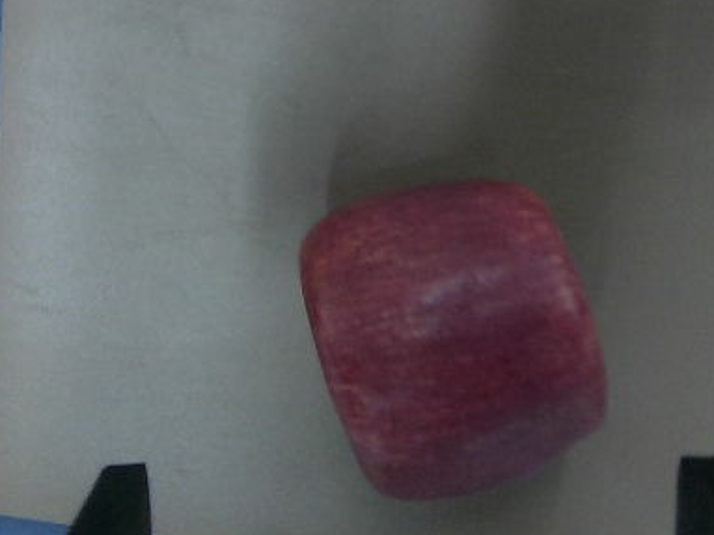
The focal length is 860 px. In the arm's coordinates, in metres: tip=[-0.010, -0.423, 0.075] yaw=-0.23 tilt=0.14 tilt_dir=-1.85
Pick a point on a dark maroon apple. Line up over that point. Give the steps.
Dark maroon apple: at (453, 329)
Spot straight below the gripper: (395, 376)
Error right in the image ~ 0.013 m
Error up in the image ~ 0.011 m
Image right, in the arm's axes = (cos(yaw), sin(yaw)) = (cos(-0.23), sin(-0.23)) = (0.974, -0.228)
Image up, in the arm's axes = (-sin(yaw), cos(yaw)) = (0.228, 0.974)
Move = error right * image right + error up * image up = 0.013 * (0.974, -0.228) + 0.011 * (0.228, 0.974) = (0.015, 0.008) m
Target = tip + move = (-0.010, -0.423) + (0.015, 0.008) = (0.005, -0.415) m
Length of the move = sqrt(0.015**2 + 0.008**2) = 0.017 m
Lined up before moving (within 0.02 m)? 0.017 < 0.02, so yes
